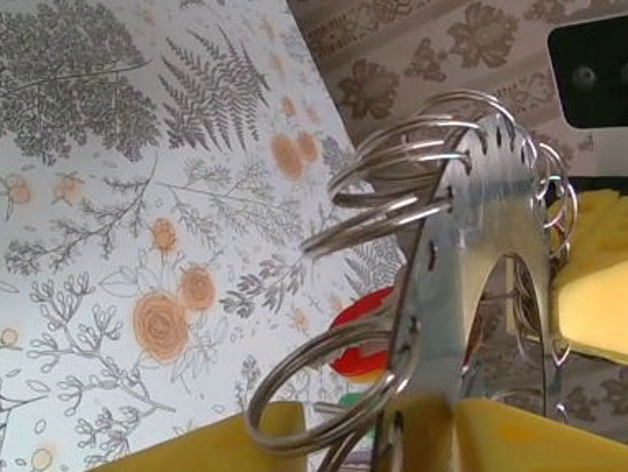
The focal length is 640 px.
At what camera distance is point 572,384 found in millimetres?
718

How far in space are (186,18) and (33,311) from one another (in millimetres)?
268

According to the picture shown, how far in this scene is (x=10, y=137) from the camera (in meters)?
0.329

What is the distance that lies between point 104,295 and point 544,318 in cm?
24.7

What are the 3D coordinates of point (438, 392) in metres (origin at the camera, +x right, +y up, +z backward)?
(0.018, -0.023, -0.094)

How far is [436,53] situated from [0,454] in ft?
1.739

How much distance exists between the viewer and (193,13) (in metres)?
0.494

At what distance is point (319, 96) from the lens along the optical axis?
63.5cm

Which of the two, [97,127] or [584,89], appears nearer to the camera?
[584,89]

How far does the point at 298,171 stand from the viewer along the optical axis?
0.555 metres

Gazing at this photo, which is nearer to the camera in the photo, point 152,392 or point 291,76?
point 152,392

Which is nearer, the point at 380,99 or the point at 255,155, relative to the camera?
the point at 255,155

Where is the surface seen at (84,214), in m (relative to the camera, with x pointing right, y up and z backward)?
(-0.122, 0.012, -0.353)

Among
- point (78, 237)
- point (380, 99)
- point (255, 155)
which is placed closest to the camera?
point (78, 237)

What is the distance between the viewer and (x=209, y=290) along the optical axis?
0.415m

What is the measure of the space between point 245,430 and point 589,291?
118 mm

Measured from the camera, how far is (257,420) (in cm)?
8.4

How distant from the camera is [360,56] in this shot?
26.94 inches

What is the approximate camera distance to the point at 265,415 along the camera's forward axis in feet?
0.283

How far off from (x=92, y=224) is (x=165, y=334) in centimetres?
7.4

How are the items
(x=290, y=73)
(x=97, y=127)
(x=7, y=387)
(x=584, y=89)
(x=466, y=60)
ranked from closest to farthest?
1. (x=584, y=89)
2. (x=7, y=387)
3. (x=97, y=127)
4. (x=290, y=73)
5. (x=466, y=60)

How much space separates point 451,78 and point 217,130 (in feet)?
0.954

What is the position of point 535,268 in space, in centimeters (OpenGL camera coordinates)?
(5.6, -0.8, -15.8)
